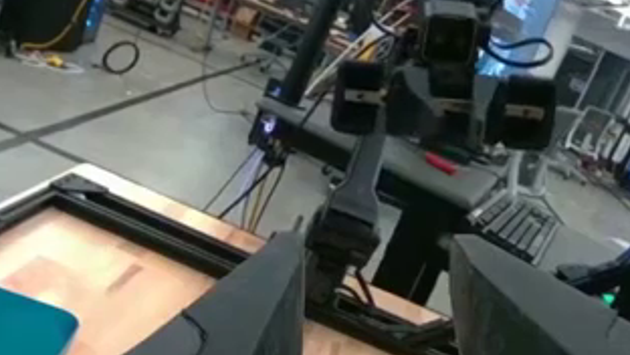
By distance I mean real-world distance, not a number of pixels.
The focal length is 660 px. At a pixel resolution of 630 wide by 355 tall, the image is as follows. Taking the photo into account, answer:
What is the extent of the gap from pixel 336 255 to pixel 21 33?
3445 millimetres

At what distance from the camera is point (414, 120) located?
1.775 feet

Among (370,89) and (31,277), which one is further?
(31,277)

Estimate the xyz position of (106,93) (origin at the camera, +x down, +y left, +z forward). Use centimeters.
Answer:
(-45.9, 113.9, 354.9)

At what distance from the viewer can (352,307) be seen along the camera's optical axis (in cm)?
82.9

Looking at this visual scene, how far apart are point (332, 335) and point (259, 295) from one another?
71.1 centimetres

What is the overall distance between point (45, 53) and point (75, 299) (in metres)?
3.489

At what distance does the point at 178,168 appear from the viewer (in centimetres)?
302.6

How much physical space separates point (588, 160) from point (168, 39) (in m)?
3.110

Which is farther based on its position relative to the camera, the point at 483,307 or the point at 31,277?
the point at 31,277

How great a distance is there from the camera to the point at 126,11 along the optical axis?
4.627 m

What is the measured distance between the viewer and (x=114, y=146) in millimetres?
2979

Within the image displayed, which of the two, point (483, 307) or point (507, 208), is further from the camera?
point (507, 208)

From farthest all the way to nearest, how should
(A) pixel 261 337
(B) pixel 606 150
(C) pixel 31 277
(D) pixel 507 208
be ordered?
(B) pixel 606 150 > (D) pixel 507 208 > (C) pixel 31 277 > (A) pixel 261 337

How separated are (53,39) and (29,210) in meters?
3.381

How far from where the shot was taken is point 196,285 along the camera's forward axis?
2.520 feet

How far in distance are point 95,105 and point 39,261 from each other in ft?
9.215

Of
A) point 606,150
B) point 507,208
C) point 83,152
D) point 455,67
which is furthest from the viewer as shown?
point 606,150

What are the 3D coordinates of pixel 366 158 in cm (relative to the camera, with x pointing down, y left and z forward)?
(-2.3, -6.1, 77.2)

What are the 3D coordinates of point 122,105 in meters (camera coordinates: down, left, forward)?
(-0.387, 1.033, 3.493)

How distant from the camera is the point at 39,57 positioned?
144.08 inches

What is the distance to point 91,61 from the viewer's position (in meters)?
3.956

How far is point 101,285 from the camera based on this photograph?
2.311 ft
